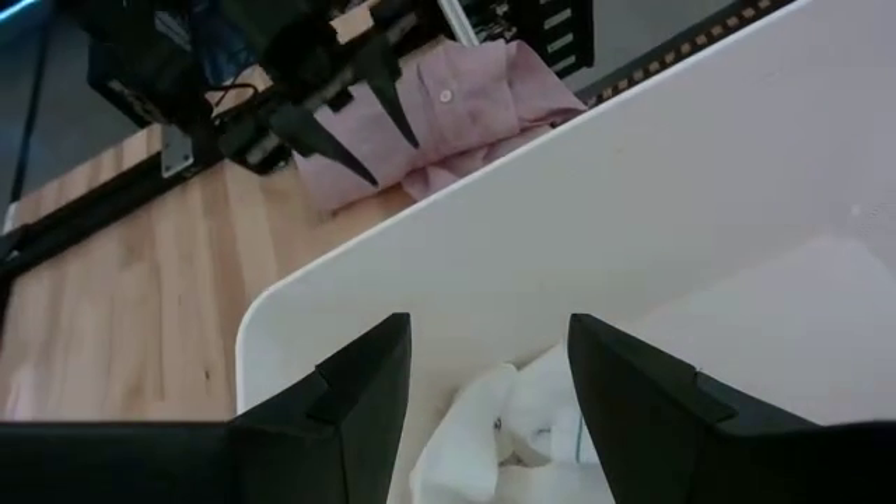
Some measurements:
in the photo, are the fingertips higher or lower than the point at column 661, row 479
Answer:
Higher
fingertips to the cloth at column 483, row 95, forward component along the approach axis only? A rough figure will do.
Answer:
0.39 m
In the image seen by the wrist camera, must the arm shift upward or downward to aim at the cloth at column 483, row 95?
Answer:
Up
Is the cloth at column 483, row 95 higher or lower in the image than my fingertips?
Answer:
Higher
